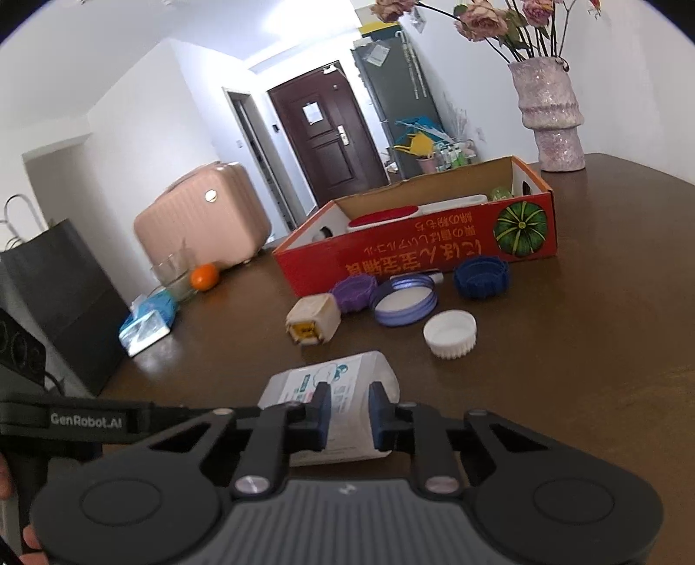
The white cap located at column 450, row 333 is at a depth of 0.235 metres.
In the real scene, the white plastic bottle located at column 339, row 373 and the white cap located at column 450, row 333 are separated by 0.106 metres, point to point.
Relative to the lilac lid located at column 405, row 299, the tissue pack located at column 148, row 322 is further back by 0.200 metres.
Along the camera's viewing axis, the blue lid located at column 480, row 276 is 0.277 metres out.
